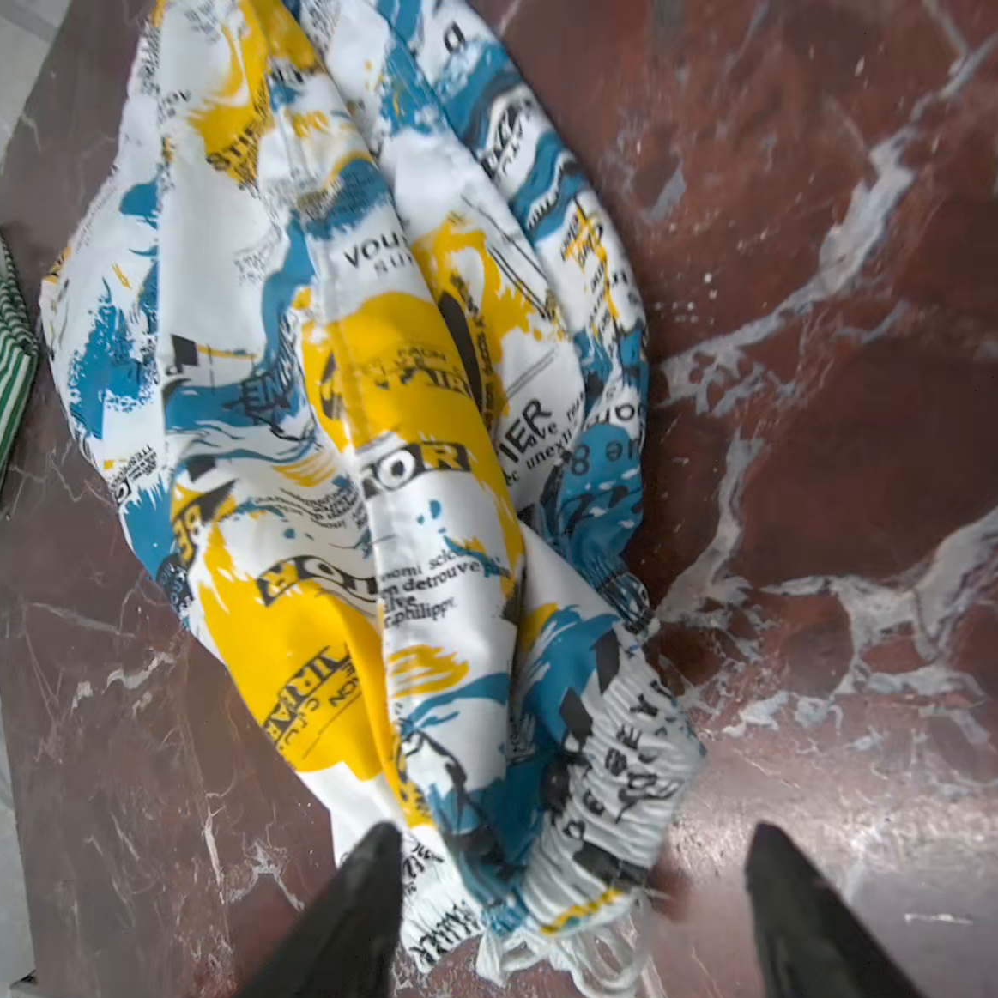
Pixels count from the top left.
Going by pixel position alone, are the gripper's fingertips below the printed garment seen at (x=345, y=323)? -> yes
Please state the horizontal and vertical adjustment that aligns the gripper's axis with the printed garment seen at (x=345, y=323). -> left: 7.0 cm / up: 5.5 cm
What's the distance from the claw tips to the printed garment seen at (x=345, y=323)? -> 16.0 cm
